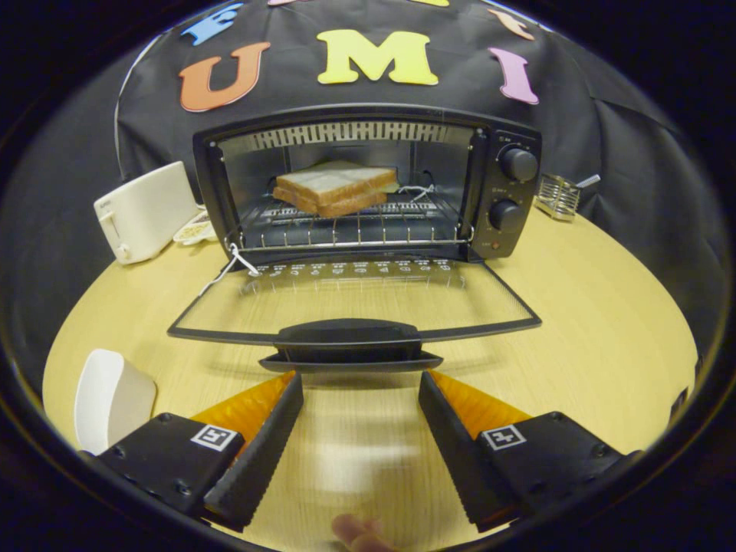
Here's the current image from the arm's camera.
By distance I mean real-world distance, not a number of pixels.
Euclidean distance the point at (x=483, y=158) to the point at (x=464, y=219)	7.7 cm
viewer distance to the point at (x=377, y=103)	16.4 cm
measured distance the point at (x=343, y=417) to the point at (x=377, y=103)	27.8 cm
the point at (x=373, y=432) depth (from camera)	13.2 cm
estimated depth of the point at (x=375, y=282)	27.6 cm
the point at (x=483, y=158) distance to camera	19.5 cm
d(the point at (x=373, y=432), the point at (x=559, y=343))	19.8 cm
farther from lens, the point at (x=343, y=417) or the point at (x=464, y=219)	the point at (x=464, y=219)
